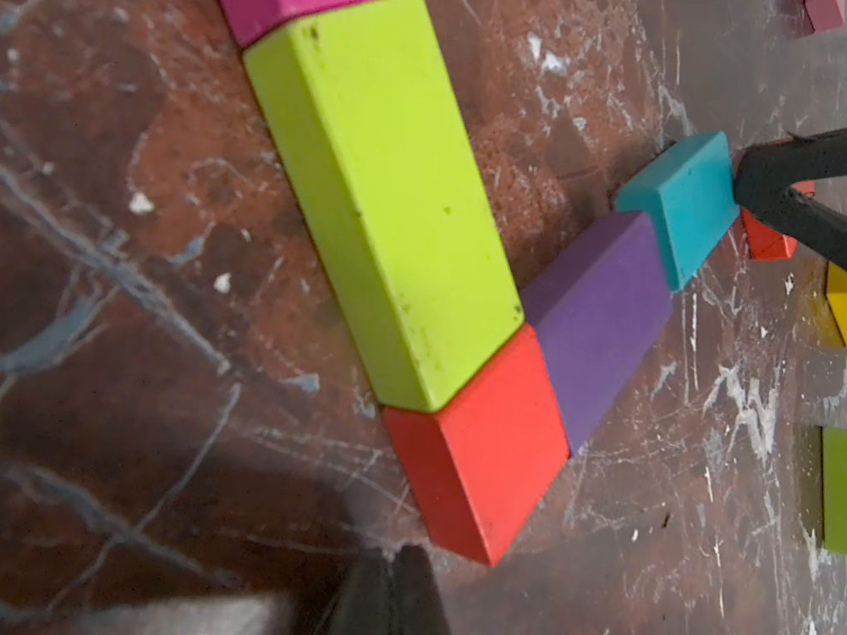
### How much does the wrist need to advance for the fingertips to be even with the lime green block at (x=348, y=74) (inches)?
0.9 inches

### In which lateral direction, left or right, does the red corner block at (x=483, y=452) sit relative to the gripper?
right

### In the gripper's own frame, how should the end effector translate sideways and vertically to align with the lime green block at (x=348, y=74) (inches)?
left 0.3 inches / up 2.8 inches

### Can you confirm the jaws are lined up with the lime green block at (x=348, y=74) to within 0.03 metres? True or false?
false

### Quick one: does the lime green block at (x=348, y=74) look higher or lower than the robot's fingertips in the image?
higher

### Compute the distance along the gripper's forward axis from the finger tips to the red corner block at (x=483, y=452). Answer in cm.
1.2 centimetres

